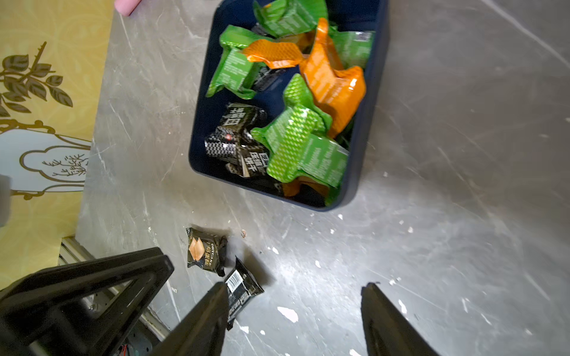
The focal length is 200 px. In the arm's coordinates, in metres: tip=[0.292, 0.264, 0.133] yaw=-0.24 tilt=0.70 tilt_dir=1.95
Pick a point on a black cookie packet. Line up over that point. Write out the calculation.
Black cookie packet: at (206, 246)
Going straight down, the gripper lands at: (344, 241)
Error right in the image ≈ -0.178 m
Error up in the image ≈ -0.020 m
Image right, in the arm's axes = (cos(yaw), sin(yaw)) = (cos(-0.24), sin(-0.24)) = (0.971, -0.238)
Image up, in the arm's axes = (-sin(yaw), cos(yaw)) = (0.238, 0.971)
Move = error right · image right + error up · image up = -0.178 · (0.971, -0.238) + (-0.020) · (0.238, 0.971) = (-0.178, 0.023) m
Goal = tip + move = (0.292, 0.264) + (-0.178, 0.023) = (0.114, 0.287) m
Distance to move = √((-0.178)² + 0.023²) = 0.179 m
Lined up before moving (within 0.02 m)? 0.179 ≥ 0.02, so no
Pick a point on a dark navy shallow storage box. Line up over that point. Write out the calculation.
Dark navy shallow storage box: at (357, 15)
Going straight down, the gripper lands at: (344, 241)
Error right in the image ≈ 0.021 m
Error up in the image ≈ 0.210 m
Image right, in the arm's axes = (cos(yaw), sin(yaw)) = (cos(-0.24), sin(-0.24)) = (0.971, -0.238)
Image up, in the arm's axes = (-sin(yaw), cos(yaw)) = (0.238, 0.971)
Move = error right · image right + error up · image up = 0.021 · (0.971, -0.238) + 0.210 · (0.238, 0.971) = (0.070, 0.199) m
Goal = tip + move = (0.292, 0.264) + (0.070, 0.199) = (0.362, 0.463) m
Distance to move = √(0.070² + 0.199²) = 0.211 m
Lined up before moving (within 0.02 m)? 0.211 ≥ 0.02, so no
